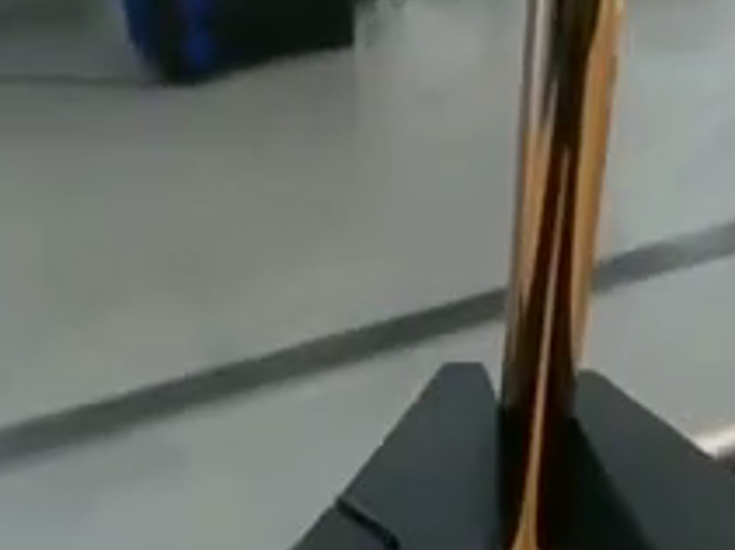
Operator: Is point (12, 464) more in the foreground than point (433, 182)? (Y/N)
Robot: Y
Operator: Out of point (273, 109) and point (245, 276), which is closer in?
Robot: point (245, 276)
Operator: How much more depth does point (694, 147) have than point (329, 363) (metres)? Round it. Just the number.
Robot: 0.4
